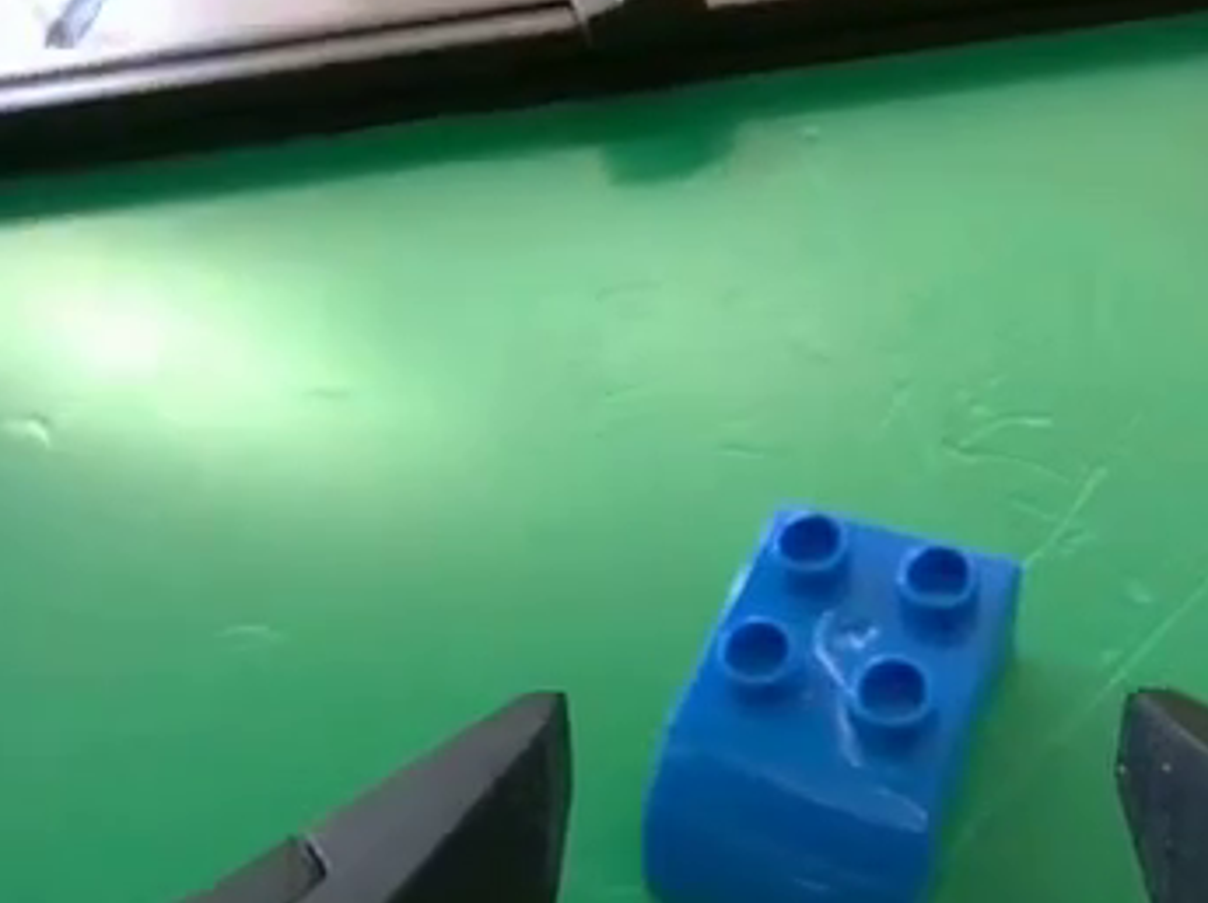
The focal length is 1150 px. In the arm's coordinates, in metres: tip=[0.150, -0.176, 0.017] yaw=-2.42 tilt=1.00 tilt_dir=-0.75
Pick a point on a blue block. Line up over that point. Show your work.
Blue block: pixel (838, 740)
Going straight down, the gripper lands at: (889, 820)
Offset right in the picture ≈ -0.005 m
Offset up in the picture ≈ 0.010 m
Picture right, in the arm's axes = (cos(yaw), sin(yaw)) = (cos(-2.42), sin(-2.42)) = (-0.751, -0.661)
Picture up, in the arm's axes = (-sin(yaw), cos(yaw)) = (0.661, -0.751)
Move = offset right · picture right + offset up · picture up = -0.005 · (-0.751, -0.661) + 0.010 · (0.661, -0.751) = (0.010, -0.004) m
Target = tip + move = (0.150, -0.176) + (0.010, -0.004) = (0.160, -0.180) m
Length of the move = √(0.010² + (-0.004)²) = 0.011 m
Already lined up (within 0.02 m)? 0.011 < 0.02, so yes
